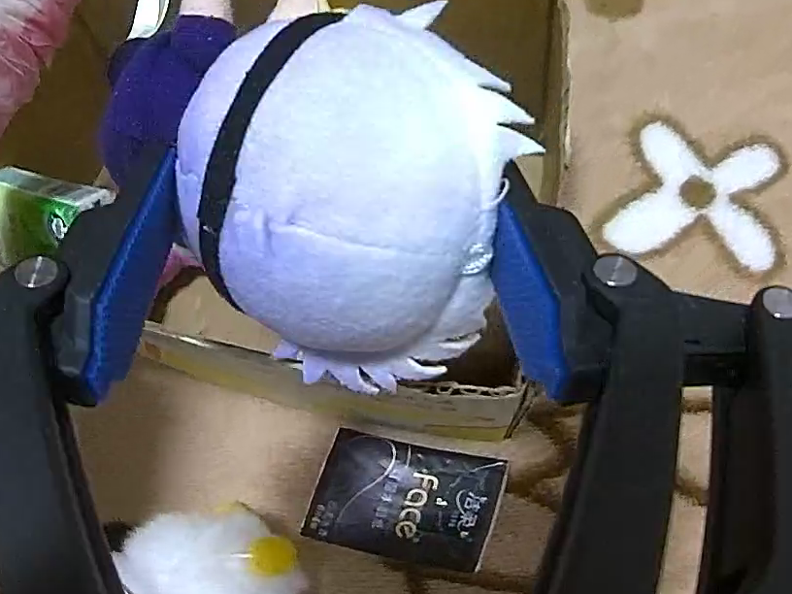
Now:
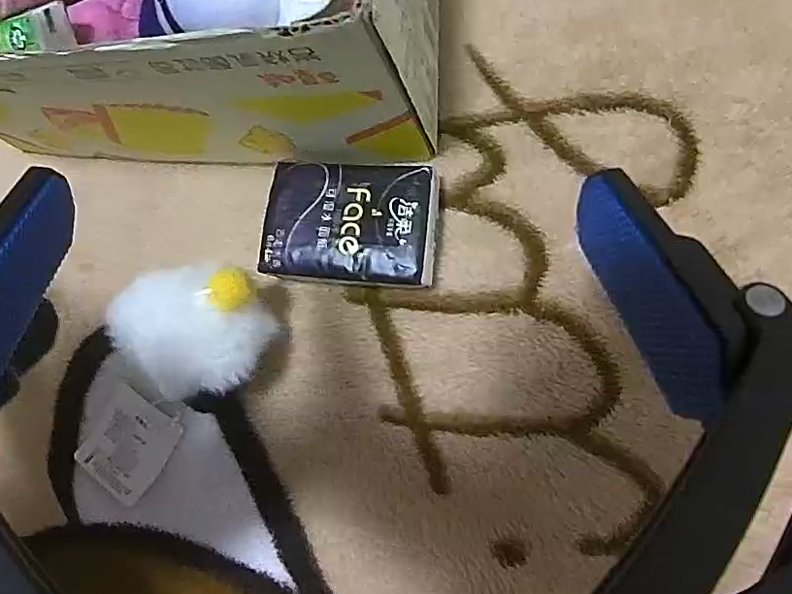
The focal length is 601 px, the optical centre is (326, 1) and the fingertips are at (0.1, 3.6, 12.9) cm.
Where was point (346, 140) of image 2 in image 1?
[425, 425]
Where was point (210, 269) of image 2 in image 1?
[250, 532]
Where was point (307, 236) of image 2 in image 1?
[361, 513]
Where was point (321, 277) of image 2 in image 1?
[367, 550]
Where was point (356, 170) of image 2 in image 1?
[427, 454]
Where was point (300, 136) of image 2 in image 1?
[374, 413]
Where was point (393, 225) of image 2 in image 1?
[457, 517]
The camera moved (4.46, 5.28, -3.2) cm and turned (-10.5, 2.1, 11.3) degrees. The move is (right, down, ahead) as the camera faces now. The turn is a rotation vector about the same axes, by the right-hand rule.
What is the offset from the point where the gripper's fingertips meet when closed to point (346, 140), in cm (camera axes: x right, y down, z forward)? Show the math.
Match in image 1: (425, 425)
Lens distortion: too large to triangulate
Depth by eye ≈ 22.6 cm
Right of the camera = (x − centre x) × depth / focal length = (346 − 326) × 22.6 / 601 = 0.8 cm
Down from the camera = (y − centre y) × depth / focal length = (140 − 1) × 22.6 / 601 = 5.2 cm
Offset = (right, down, depth) − fingertips = (0.8, 5.2, 22.6) − (0.1, 3.6, 12.9) = (0.7, 1.6, 9.7) cm
Is that point where the fingertips would close? no
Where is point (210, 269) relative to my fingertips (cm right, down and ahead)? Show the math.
Match in image 1: (250, 532)
Lens distortion: too large to triangulate
Depth by eye ≈ 20.8 cm
Right of the camera ≈ -4.4 cm
Down from the camera ≈ 10.1 cm
Offset = (right, down, depth) − fingertips = (-4.4, 10.1, 20.8) − (0.1, 3.6, 12.9) = (-4.5, 6.5, 7.9) cm
Is that point where the fingertips would close? no
